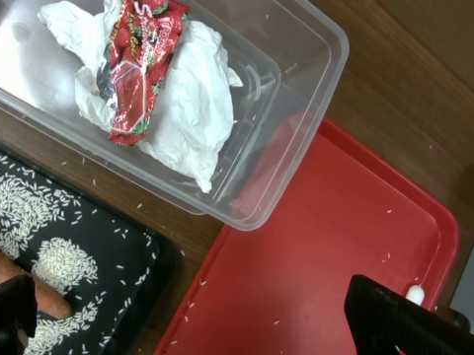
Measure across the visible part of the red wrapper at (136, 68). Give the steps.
True size ≈ 5.0 cm
Opposite edges: (107, 58), (163, 78)
Size in pixels = √((163 − 107)² + (78 − 58)²) = 59 px
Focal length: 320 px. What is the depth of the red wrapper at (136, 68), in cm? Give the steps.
Distance from the camera = focal length × true size / size in pixels = 320 × 5.0 / 59 = 27.1 cm
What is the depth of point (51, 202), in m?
0.30
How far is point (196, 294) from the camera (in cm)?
33.4
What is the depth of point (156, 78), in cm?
27.9
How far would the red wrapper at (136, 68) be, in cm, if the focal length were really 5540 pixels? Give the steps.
Distance from the camera = focal length × true size / size in pixels = 5540 × 5.0 / 59 = 469.5 cm
